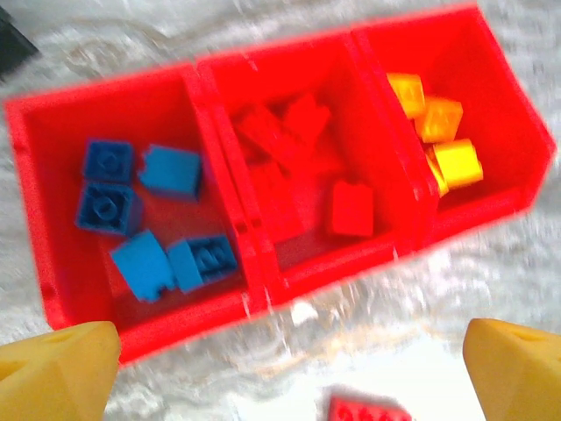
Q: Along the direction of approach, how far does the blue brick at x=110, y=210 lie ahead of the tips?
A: around 14.8 centimetres
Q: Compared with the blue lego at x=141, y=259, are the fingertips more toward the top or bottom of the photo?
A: bottom
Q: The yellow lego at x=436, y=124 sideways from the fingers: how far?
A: right 13.7 centimetres
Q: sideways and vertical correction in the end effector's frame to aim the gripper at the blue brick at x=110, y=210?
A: left 12.6 centimetres; down 3.2 centimetres
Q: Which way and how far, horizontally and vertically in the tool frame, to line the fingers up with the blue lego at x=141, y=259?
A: left 10.3 centimetres; down 6.2 centimetres
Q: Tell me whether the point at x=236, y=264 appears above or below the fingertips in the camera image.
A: above
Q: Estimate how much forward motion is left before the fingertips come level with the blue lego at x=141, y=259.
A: around 13.1 centimetres
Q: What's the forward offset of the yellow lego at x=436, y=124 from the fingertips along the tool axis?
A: around 25.4 centimetres
